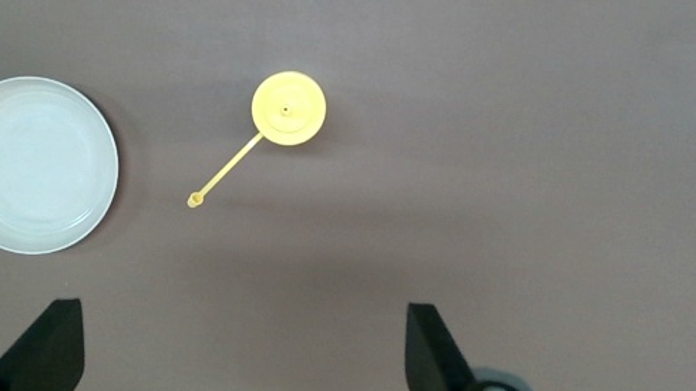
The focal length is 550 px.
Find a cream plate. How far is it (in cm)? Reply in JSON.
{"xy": [30, 150], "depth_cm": 62.6}
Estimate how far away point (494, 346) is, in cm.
62.4
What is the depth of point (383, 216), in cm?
62.3
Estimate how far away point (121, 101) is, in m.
0.63
